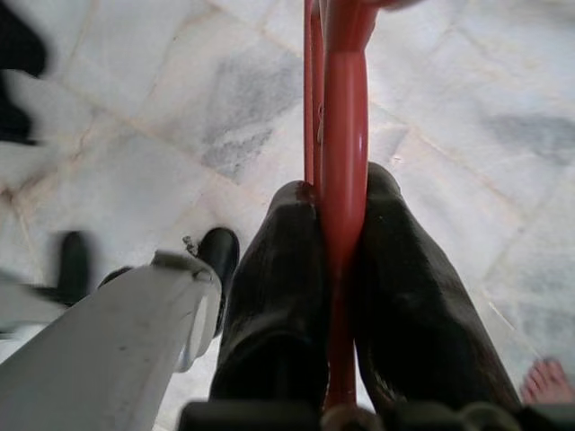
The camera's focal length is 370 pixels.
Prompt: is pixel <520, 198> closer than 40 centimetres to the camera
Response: no

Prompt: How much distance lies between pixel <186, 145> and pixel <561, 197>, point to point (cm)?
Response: 69.0 centimetres

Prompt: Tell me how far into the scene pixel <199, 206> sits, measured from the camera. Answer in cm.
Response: 64.8 centimetres

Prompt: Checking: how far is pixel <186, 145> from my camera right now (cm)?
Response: 63.8 centimetres

